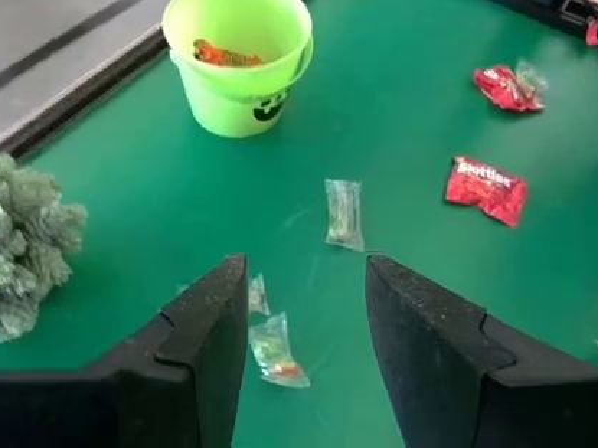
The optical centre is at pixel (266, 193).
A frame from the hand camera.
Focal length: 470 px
> Compute the position of the red candy wrapper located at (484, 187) relative to the camera in meters. Axis convention: x right, y down, z forward.
(0.234, -0.006, 0.498)
